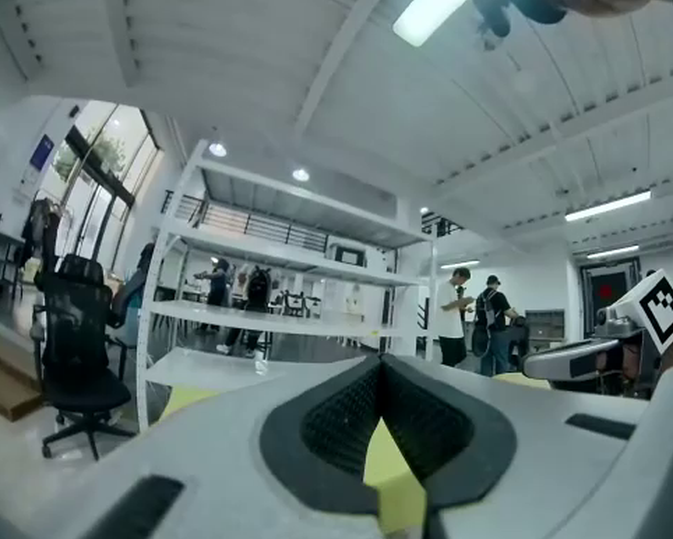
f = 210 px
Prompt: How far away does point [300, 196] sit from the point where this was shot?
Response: It's about 135.3 cm away.

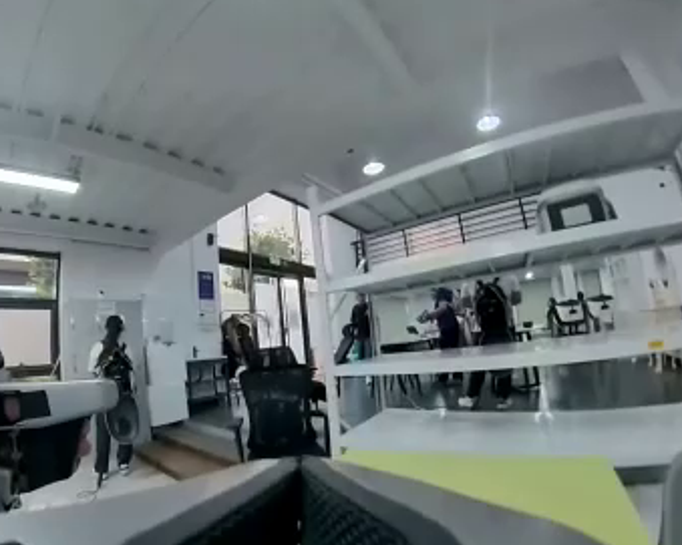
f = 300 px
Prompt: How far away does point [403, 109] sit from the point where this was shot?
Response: It's about 211.4 cm away.

